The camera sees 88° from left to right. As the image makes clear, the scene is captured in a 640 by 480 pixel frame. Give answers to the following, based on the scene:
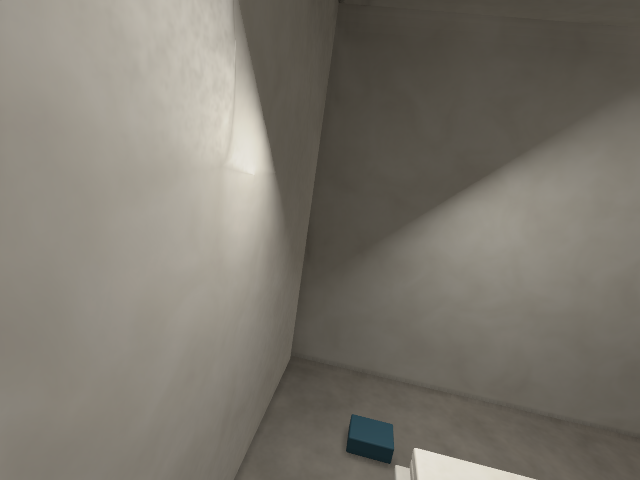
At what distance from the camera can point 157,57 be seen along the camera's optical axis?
0.704 m

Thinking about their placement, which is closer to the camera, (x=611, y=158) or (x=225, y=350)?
(x=225, y=350)

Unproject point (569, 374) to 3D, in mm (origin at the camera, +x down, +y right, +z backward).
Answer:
(1111, 2062, -2731)

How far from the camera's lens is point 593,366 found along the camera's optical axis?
2.682 metres

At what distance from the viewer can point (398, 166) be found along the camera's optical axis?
2.607 m

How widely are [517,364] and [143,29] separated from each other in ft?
10.773

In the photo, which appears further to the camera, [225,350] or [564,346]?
[564,346]

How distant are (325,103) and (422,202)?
3.595 ft

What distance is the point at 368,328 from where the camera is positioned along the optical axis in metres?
2.958

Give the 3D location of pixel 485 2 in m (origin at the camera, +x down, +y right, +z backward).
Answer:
(-1.499, 1.045, -2.086)

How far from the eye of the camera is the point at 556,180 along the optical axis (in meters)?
2.433

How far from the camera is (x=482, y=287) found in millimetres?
2700

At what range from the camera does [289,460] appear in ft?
6.858

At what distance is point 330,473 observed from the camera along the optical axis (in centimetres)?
204.5

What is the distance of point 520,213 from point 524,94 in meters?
0.854

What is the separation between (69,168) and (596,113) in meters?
3.017

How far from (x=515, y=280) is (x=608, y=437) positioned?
151.6 centimetres

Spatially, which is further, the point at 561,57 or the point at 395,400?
the point at 395,400

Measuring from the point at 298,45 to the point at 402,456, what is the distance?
2.593 m

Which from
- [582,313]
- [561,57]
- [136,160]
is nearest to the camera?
[136,160]

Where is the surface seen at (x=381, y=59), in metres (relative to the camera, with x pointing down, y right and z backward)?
(-1.344, 0.458, -2.461)

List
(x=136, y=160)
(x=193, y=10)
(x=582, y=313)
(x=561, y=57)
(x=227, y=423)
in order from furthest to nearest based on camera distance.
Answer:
(x=582, y=313) > (x=561, y=57) > (x=227, y=423) > (x=193, y=10) > (x=136, y=160)

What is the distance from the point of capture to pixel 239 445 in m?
1.909
